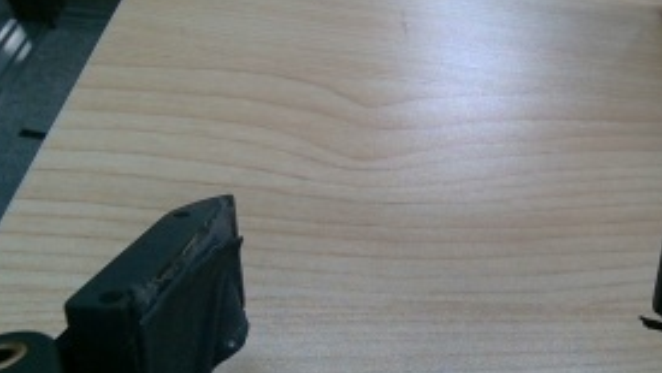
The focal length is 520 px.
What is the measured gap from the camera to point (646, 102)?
18.7 centimetres

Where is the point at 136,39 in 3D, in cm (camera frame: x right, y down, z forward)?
(-6.3, -4.8, 18.5)

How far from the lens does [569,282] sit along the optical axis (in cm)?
13.0

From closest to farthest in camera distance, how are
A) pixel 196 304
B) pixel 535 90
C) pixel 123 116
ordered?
pixel 196 304 → pixel 123 116 → pixel 535 90

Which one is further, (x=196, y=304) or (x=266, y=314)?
(x=266, y=314)

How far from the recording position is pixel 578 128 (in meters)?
0.173

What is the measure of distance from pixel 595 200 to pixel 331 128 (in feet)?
0.276

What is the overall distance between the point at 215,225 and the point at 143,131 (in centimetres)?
8.3

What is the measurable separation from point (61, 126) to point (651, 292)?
0.167m

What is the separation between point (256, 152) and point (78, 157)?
0.046 metres

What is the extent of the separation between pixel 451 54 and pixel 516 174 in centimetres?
6.3

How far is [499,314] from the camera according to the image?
0.123m

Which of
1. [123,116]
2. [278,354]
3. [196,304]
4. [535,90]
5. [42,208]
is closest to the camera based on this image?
[196,304]

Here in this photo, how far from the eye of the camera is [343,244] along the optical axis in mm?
134

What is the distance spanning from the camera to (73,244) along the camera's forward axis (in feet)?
0.425

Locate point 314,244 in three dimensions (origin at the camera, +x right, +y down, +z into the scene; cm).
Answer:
(-0.4, 1.5, 13.4)

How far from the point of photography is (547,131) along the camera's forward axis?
170 millimetres

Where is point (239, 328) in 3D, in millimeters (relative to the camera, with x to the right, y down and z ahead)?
(-16, 25, 94)

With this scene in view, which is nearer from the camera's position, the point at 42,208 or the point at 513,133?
the point at 42,208

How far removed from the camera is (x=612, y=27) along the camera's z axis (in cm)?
22.3

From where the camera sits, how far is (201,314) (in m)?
0.077

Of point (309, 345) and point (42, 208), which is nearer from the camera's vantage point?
point (309, 345)

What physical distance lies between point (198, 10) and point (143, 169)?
80 mm
